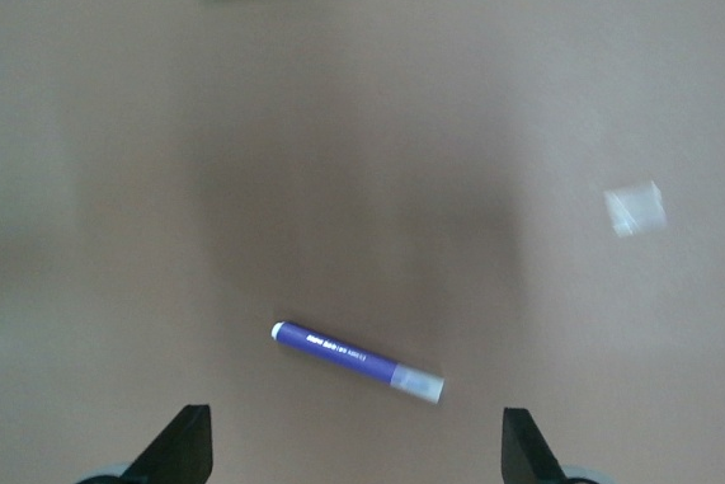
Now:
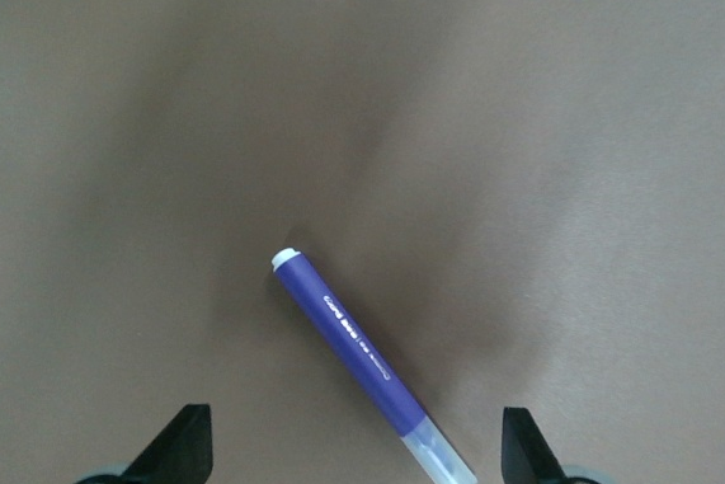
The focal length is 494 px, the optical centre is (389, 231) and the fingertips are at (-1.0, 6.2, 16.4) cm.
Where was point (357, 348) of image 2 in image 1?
[336, 353]
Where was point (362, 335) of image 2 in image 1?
[341, 345]
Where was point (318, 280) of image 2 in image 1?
[301, 330]
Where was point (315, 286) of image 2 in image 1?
[300, 334]
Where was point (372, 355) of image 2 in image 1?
[350, 351]
